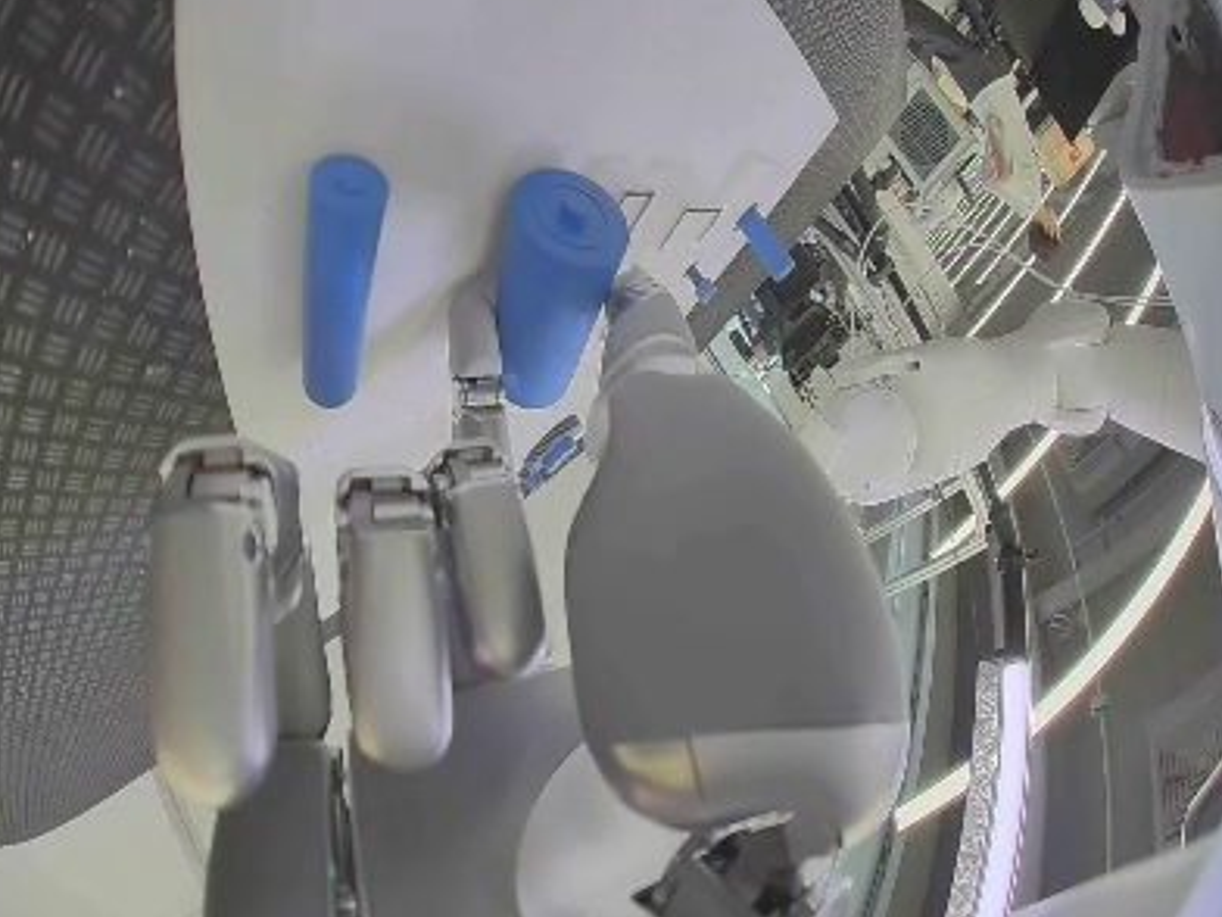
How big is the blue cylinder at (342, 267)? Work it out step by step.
Physical size ≈ 4.8 cm
Opposite edges: (334, 407), (350, 158)
Size in pixels = sqrt((350 - 334)^2 + (407 - 158)^2) = 250 px
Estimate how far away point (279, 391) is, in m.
0.100
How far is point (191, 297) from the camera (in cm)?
6.4
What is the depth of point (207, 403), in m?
0.085
